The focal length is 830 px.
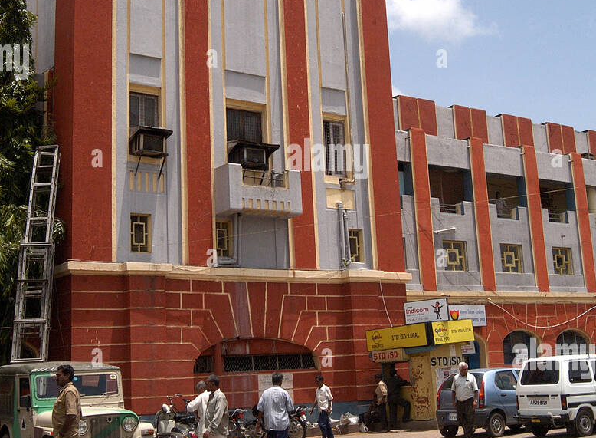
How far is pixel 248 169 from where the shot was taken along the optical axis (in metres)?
25.0

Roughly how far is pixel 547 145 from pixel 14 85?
2397 cm

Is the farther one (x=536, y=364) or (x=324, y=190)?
(x=324, y=190)

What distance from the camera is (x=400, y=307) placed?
2731 cm

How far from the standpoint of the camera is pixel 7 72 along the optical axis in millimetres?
23670

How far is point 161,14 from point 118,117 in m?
3.59

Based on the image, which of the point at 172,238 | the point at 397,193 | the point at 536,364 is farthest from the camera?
the point at 397,193

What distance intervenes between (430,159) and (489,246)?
4.25 m

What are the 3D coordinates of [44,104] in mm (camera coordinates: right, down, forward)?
(-7349, -3322, 24320)

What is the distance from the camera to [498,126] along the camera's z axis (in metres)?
36.5

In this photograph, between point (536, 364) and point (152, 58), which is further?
point (152, 58)

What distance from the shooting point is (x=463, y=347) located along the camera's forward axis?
2497cm

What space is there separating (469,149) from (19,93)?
59.0ft

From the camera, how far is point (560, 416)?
18374 mm

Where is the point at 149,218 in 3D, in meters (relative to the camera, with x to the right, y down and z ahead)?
(-4.18, -0.03, 23.61)

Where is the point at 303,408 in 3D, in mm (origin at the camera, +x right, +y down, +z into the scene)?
(181, 5693, 25186)

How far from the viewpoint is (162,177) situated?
23.9m

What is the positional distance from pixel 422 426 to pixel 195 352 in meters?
7.04

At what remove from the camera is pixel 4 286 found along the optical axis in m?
21.1

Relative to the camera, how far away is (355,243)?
27156 millimetres

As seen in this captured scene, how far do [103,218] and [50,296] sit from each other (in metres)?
2.55

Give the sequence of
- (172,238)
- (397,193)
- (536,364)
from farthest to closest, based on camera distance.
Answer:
(397,193)
(172,238)
(536,364)
